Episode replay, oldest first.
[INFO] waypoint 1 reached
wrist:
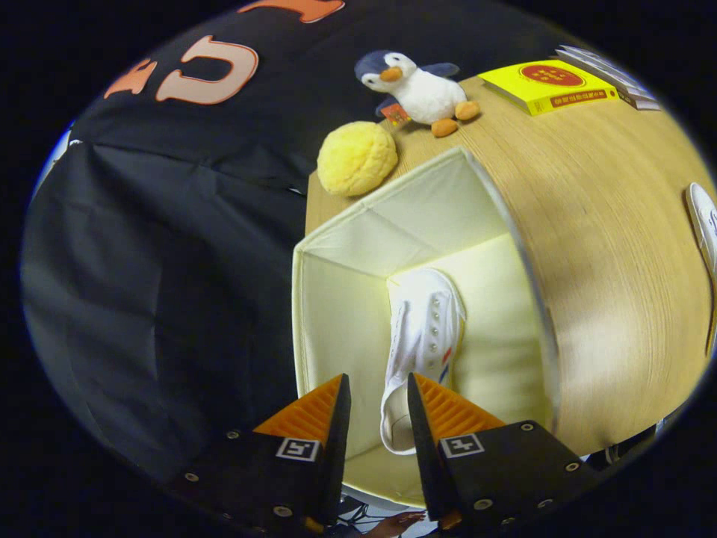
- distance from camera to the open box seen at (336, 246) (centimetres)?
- about 25.5 cm
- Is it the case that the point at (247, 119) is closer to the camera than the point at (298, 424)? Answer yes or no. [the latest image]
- no
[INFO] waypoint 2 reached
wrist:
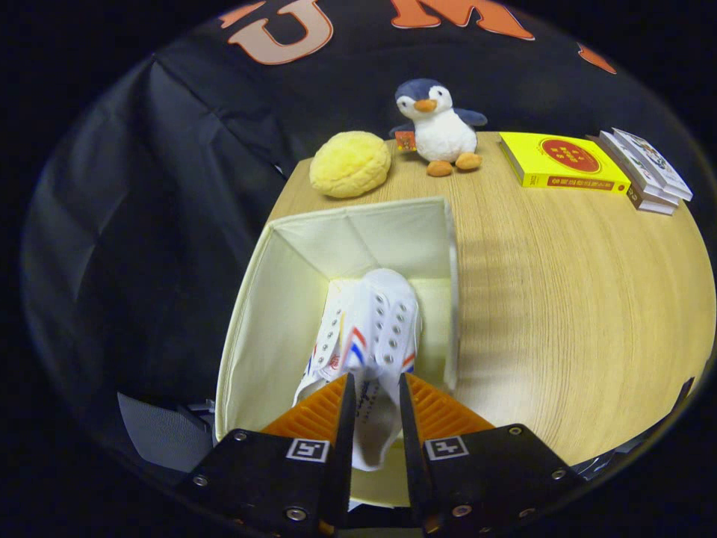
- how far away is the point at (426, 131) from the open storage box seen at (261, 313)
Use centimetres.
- about 43.7 cm
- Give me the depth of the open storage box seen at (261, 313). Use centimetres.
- about 25.1 cm
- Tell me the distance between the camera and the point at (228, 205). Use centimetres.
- about 81.0 cm
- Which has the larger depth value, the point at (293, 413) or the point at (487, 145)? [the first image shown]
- the point at (487, 145)
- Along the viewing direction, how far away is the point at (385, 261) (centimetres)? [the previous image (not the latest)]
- about 28.8 cm
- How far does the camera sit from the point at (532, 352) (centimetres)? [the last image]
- about 22.5 cm
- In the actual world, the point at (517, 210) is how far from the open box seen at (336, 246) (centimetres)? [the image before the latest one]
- about 22.6 cm
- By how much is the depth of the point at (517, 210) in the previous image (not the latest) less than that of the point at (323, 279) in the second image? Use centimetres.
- 10.1 cm
